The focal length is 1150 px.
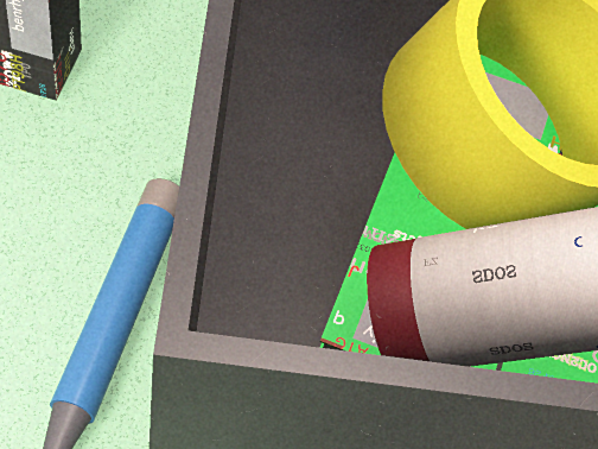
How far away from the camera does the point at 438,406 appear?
0.26 metres

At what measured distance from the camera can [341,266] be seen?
1.511 feet

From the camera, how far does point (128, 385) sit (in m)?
0.42

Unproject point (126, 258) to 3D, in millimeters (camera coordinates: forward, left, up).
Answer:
(434, 65, -13)

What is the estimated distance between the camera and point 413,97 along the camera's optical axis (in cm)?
41.5

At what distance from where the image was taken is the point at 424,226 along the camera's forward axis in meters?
0.45

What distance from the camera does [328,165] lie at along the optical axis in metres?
0.49

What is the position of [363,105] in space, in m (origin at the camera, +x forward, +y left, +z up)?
(0.507, -0.028, 0.052)

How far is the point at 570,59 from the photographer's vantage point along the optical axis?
0.46 m

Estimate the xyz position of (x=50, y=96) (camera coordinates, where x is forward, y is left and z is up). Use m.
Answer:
(0.488, 0.106, 0.055)

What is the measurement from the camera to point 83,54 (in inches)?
19.94

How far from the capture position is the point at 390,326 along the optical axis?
378mm
